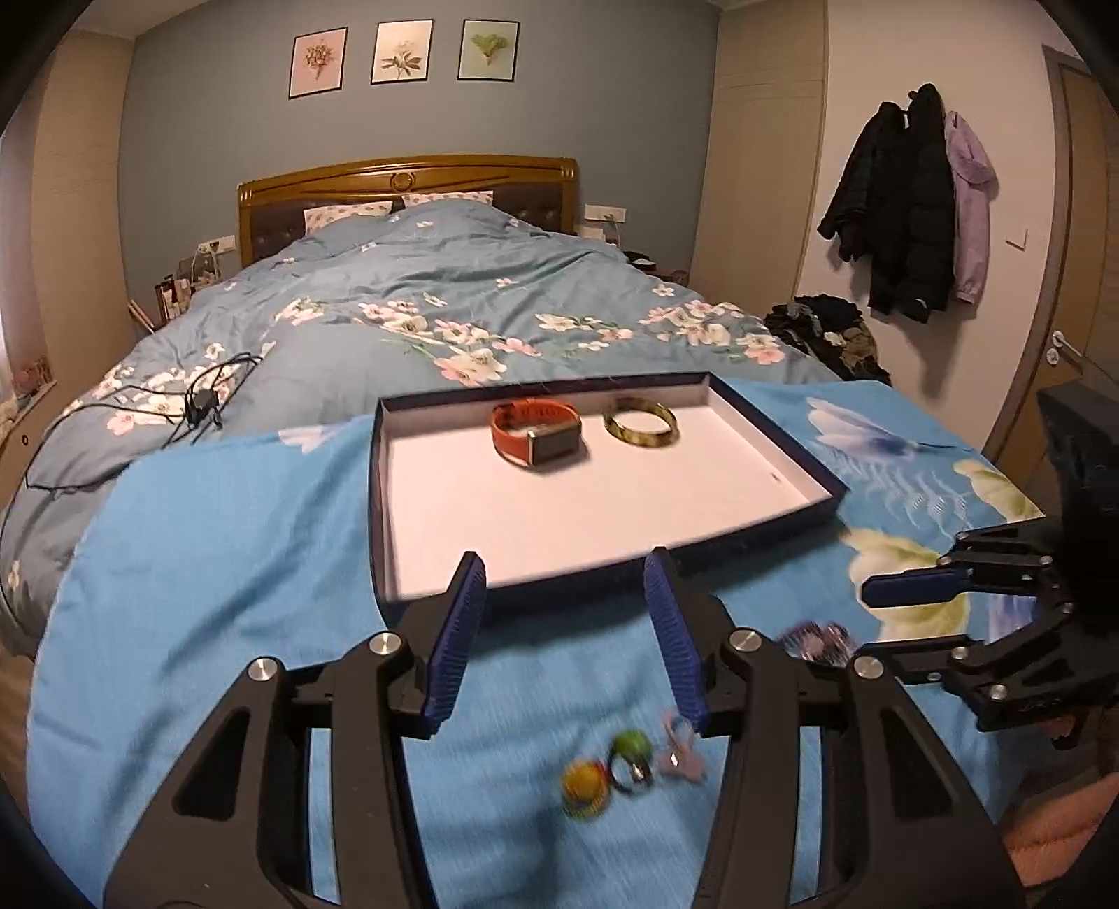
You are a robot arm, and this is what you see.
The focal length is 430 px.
Pick the nearer of the blue cloth and the shallow box. Use a full sentence.
Between the shallow box and the blue cloth, the nearer to the camera turns out to be the blue cloth.
Measured side to side, is the orange watch larger than 100 millimetres? Answer yes or no.
no
Compute the norm of the vector from the shallow box @ (770,448) to the orange watch @ (536,434). Report lengths in millimetres. Use a full sentence.
The real-world distance between the shallow box and the orange watch is approximately 193 millimetres.
distance from camera to the orange watch (millimetres)? Use a full sentence.
The orange watch sits 284 millimetres from the camera.
